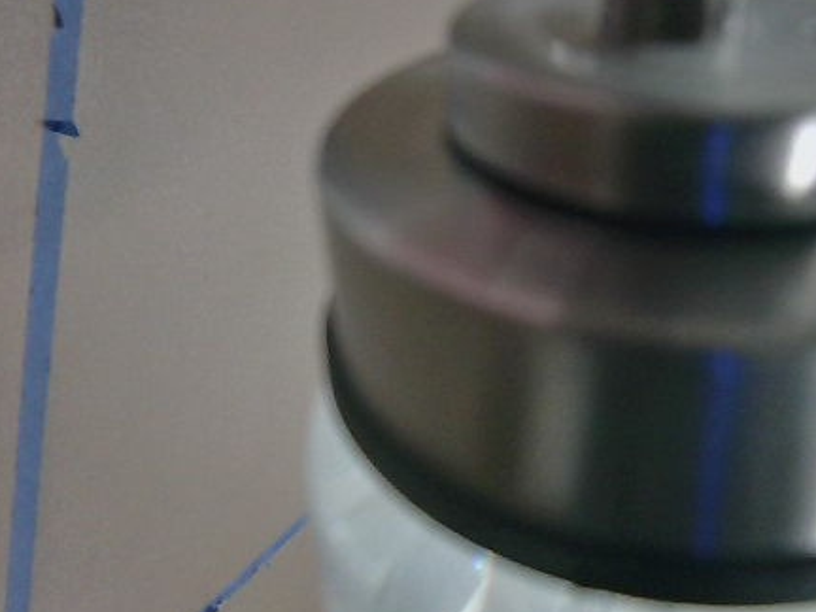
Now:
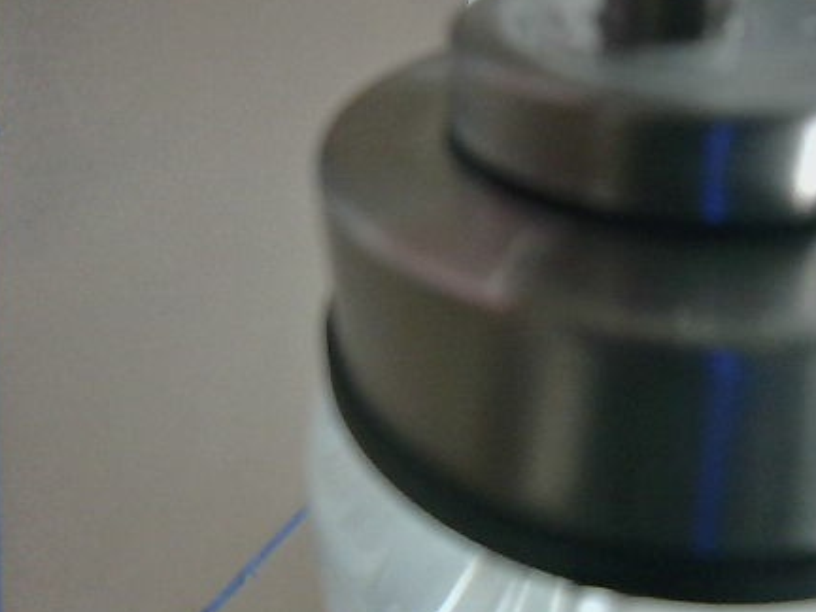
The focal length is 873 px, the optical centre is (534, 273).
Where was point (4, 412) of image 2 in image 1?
[54, 402]
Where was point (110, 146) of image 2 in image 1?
[179, 148]
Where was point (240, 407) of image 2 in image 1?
[272, 401]
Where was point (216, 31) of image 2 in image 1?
[288, 37]
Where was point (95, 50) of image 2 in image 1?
[174, 54]
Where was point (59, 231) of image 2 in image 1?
[123, 229]
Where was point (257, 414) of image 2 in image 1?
[287, 409]
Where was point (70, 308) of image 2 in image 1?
[125, 304]
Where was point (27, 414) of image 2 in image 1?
[75, 405]
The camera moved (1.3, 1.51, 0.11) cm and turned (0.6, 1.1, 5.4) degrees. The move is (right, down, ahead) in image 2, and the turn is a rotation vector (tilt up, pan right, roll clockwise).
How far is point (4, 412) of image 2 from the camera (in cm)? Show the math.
In image 1: (54, 402)
Lens distortion: small
With the camera's turn undone = (54, 402) rotated by (-0.6, -1.1, -5.4) degrees = (46, 459)
Shift in y = 459 - 412 = 47 px
Pixels from centre = 459 - 273 = 186 px
Depth = (focal length × move down - pixels from centre × move ahead) / shift = (873 × 1.51 - 186 × 0.11) / 47 = (1318.23 - 20.46) / 47 = 1297.77 / 47 = 27.6 cm
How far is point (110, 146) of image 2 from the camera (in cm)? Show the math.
In image 1: (179, 148)
Lens distortion: small
With the camera's turn undone = (179, 148) rotated by (-0.6, -1.1, -5.4) degrees = (150, 191)
Shift in y = 191 - 146 = 45 px
Pixels from centre = 191 - 273 = -82 px
Depth = (focal length × move down - pixels from centre × move ahead) / shift = (873 × 1.51 - (-82) × 0.11) / 45 = (1318.23 - (-9.02)) / 45 = 1327.25 / 45 = 29.5 cm
